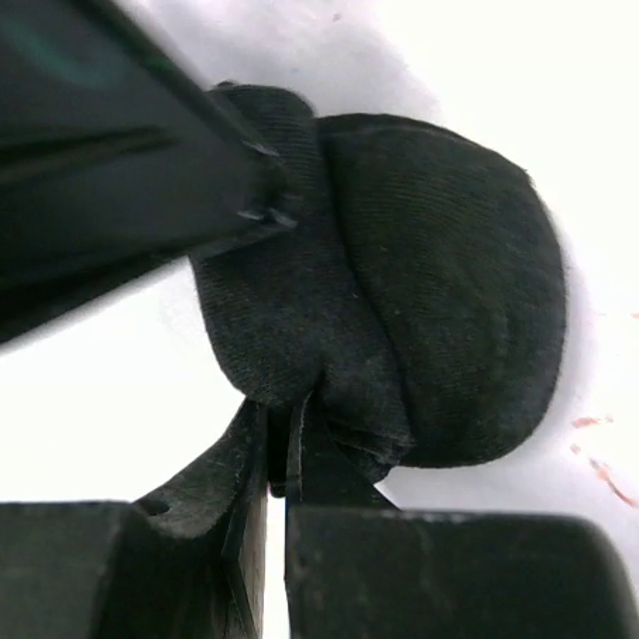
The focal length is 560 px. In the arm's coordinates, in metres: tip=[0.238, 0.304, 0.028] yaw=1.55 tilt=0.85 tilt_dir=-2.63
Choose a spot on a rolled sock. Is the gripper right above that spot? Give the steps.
Rolled sock: at (449, 282)
Where the gripper would land: (320, 388)
Error right in the picture ≈ 0.041 m
Error up in the picture ≈ 0.034 m
Picture right, in the arm's axes = (cos(yaw), sin(yaw)) = (cos(1.55), sin(1.55)) = (0.021, 1.000)
Picture up, in the arm's axes = (-sin(yaw), cos(yaw)) = (-1.000, 0.021)
Move = error right · picture right + error up · picture up = 0.041 · (0.021, 1.000) + 0.034 · (-1.000, 0.021) = (-0.033, 0.042) m
Target = tip + move = (0.238, 0.304) + (-0.033, 0.042) = (0.205, 0.346) m
Length of the move = √((-0.033)² + 0.042²) = 0.053 m
Lined up (within 0.02 m)? 0.053 ≥ 0.02, so no
